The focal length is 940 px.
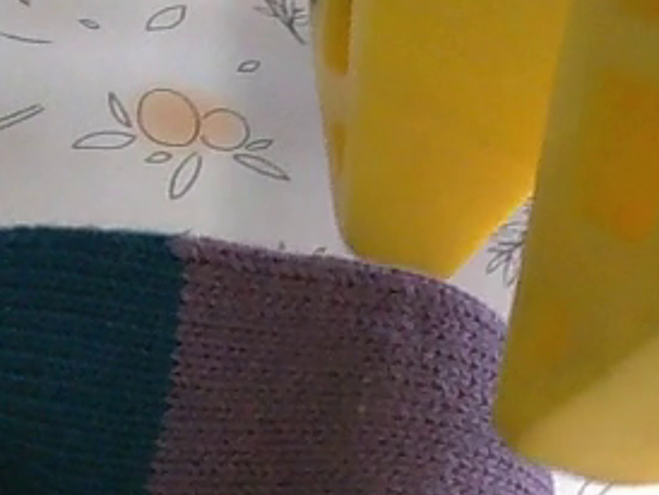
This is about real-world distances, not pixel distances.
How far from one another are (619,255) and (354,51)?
0.058 m

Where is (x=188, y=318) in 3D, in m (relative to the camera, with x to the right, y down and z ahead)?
(-0.013, 0.007, 0.091)

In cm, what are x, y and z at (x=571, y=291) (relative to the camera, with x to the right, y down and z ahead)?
(1.7, 0.3, 6.5)

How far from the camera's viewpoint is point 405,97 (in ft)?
0.368

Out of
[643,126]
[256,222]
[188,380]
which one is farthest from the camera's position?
[256,222]

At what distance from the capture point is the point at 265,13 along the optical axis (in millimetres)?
194

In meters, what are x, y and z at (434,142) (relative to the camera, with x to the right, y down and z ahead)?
(0.013, -0.012, 0.115)

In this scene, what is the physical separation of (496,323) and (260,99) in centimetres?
9.6

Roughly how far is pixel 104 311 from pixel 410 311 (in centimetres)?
3.0

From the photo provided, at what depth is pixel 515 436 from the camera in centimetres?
7.3

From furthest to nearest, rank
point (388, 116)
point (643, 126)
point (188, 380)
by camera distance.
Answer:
point (388, 116), point (188, 380), point (643, 126)

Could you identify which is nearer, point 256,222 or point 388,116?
point 388,116

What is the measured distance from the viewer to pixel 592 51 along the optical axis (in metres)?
0.062

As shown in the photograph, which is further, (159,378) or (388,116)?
(388,116)

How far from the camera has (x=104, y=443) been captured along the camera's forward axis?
0.292ft

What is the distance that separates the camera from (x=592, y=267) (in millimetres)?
62

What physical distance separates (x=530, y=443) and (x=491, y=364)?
22mm

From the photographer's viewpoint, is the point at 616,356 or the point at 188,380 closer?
the point at 616,356

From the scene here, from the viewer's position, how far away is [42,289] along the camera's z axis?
0.093 meters

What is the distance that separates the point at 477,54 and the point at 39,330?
0.192ft

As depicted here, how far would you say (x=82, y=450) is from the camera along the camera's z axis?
0.089 metres

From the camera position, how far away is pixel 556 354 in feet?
0.218

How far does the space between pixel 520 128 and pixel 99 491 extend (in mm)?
66
